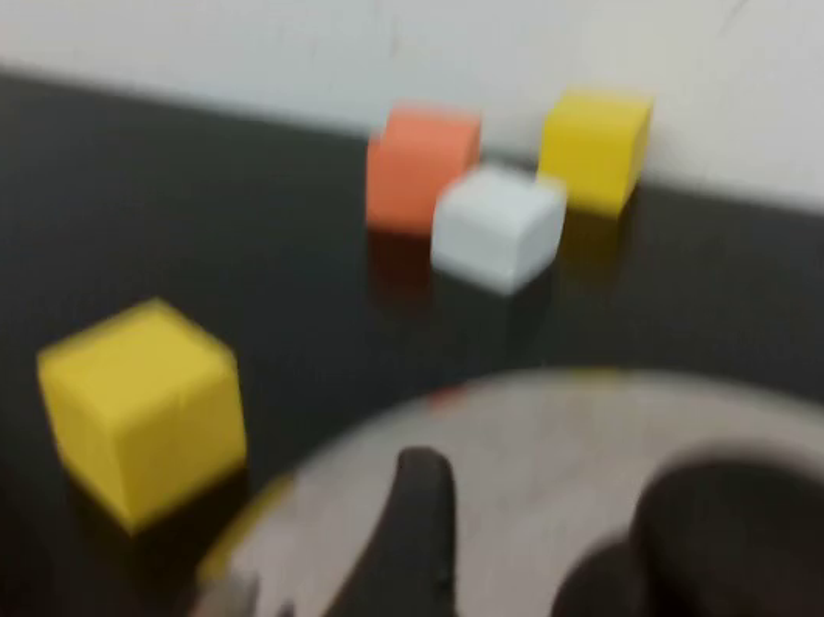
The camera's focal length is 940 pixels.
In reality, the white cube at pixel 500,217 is five centimetres wide.
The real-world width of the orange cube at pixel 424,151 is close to four centimetres.
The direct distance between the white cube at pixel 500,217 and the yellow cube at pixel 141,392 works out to fifteen centimetres.
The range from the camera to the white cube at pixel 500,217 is thirty-two centimetres.
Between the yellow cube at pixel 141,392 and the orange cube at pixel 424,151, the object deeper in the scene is the orange cube.
